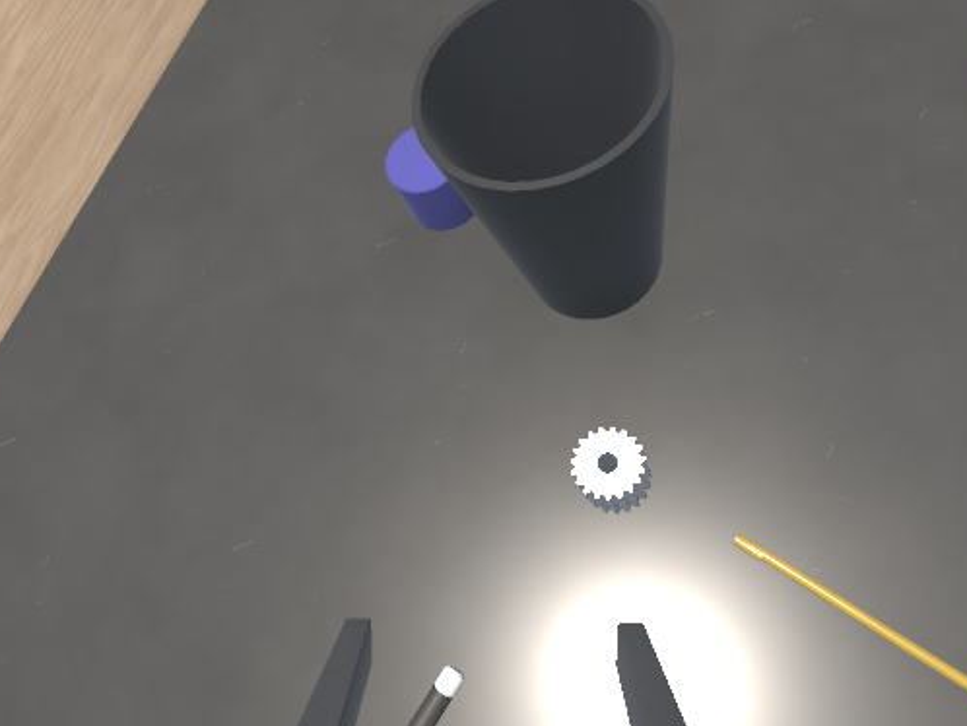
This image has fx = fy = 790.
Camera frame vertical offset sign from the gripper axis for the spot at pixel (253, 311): up
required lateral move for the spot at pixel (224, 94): left
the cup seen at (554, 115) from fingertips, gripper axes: right 0.9 inches, up 4.4 inches, forward 7.0 inches
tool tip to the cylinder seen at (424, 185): 8.9 inches
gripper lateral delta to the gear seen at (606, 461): right 1.6 inches
